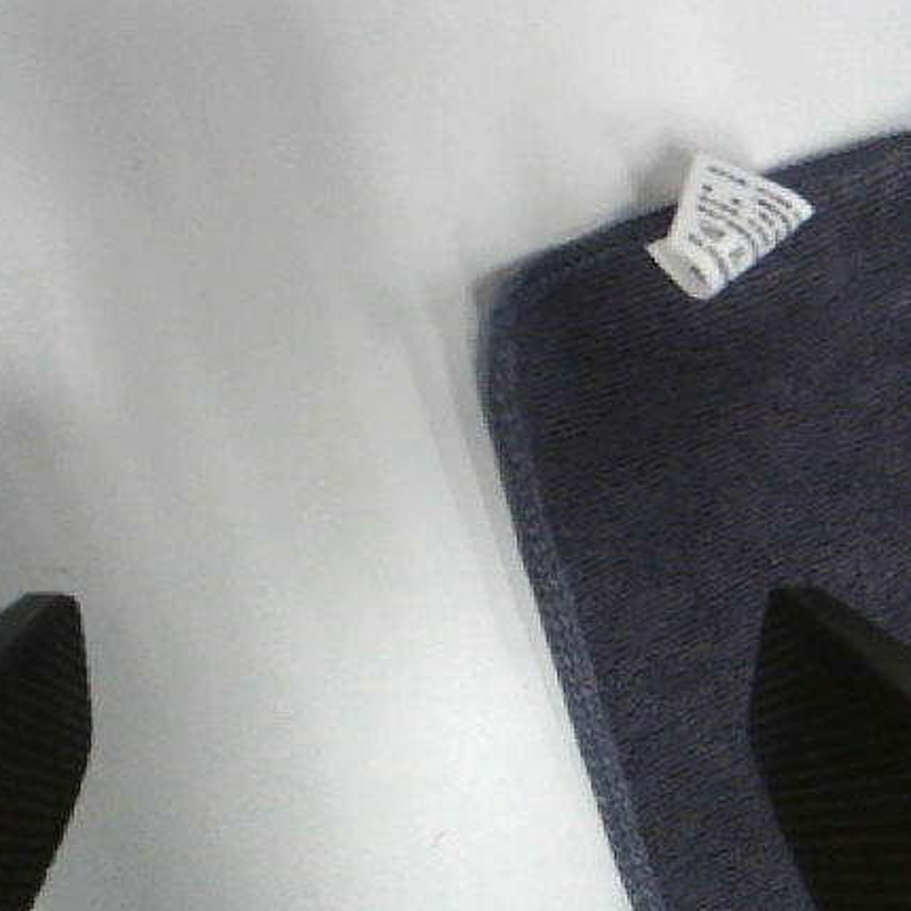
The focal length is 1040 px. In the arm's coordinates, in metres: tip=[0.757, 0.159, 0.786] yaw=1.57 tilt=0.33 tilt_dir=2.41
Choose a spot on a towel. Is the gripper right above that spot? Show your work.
Towel: at (850, 526)
Going straight down, the gripper lands at: (337, 539)
Error right in the picture ≈ 0.099 m
Error up in the picture ≈ -0.002 m
Picture right, in the arm's axes = (cos(yaw), sin(yaw)) = (cos(1.57), sin(1.57)) = (0.001, 1.000)
Picture up, in the arm's axes = (-sin(yaw), cos(yaw)) = (-1.000, 0.001)
Move = error right × picture right + error up × picture up = 0.099 × (0.001, 1.000) + (-0.002) × (-1.000, 0.001) = (0.002, 0.099) m
Goal = tip + move = (0.757, 0.159) + (0.002, 0.099) = (0.759, 0.258) m
Length of the move = √(0.002² + 0.099²) = 0.099 m
Lined up (within 0.02 m)? 0.099 ≥ 0.02, so no
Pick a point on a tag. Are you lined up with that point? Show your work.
Tag: at (727, 223)
Going straight down, the gripper lands at: (337, 539)
Error right in the picture ≈ 0.065 m
Error up in the picture ≈ 0.054 m
Picture right, in the arm's axes = (cos(yaw), sin(yaw)) = (cos(1.57), sin(1.57)) = (0.001, 1.000)
Picture up, in the arm's axes = (-sin(yaw), cos(yaw)) = (-1.000, 0.001)
Move = error right × picture right + error up × picture up = 0.065 × (0.001, 1.000) + 0.054 × (-1.000, 0.001) = (-0.054, 0.065) m
Goal = tip + move = (0.757, 0.159) + (-0.054, 0.065) = (0.703, 0.224) m
Length of the move = √((-0.054)² + 0.065²) = 0.085 m
Lined up (within 0.02 m)? 0.085 ≥ 0.02, so no
